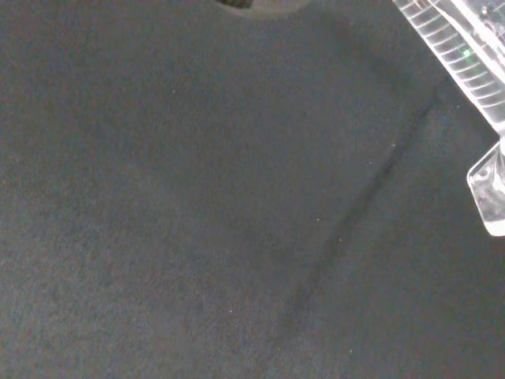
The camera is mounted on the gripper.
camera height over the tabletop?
The camera is at 24.9 cm.
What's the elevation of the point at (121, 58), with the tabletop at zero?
Its height is 0.0 cm.
